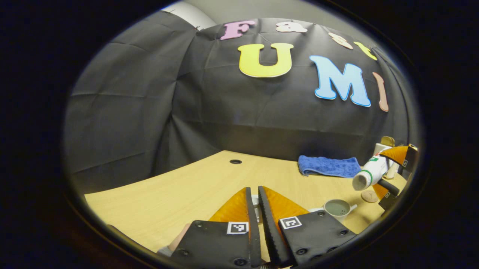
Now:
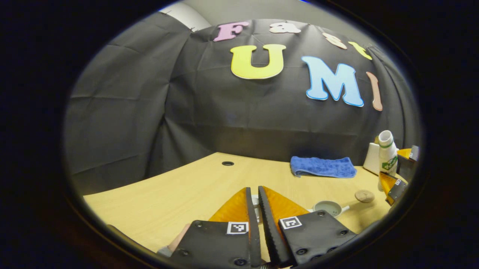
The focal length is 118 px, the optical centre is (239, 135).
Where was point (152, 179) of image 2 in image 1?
[156, 177]
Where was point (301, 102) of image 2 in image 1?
[309, 102]
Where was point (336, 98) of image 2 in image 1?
[344, 97]
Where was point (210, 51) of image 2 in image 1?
[217, 49]
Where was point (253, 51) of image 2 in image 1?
[260, 50]
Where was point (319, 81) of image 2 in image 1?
[327, 80]
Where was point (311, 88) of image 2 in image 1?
[319, 87]
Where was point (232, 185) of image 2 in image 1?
[240, 184]
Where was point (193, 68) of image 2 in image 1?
[200, 66]
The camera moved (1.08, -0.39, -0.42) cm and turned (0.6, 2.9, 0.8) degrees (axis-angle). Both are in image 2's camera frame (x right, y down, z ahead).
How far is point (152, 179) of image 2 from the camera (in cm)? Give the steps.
Match in image 1: (156, 177)
Lens distortion: too large to triangulate
Depth: about 28.5 cm
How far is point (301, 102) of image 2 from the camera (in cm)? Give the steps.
Match in image 1: (309, 102)
Lens distortion: too large to triangulate
Depth: about 52.4 cm
